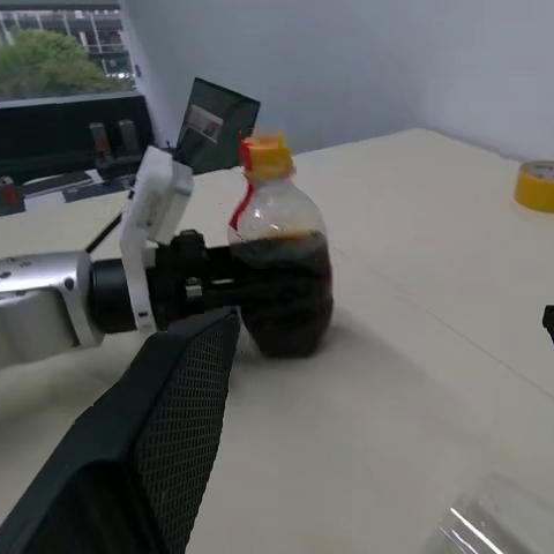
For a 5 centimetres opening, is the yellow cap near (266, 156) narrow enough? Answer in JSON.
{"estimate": true}
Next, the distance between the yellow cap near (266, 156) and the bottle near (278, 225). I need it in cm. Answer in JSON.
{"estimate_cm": 4.4}
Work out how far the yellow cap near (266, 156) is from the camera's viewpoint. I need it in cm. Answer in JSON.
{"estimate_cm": 28.3}
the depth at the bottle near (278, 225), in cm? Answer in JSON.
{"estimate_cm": 29.0}
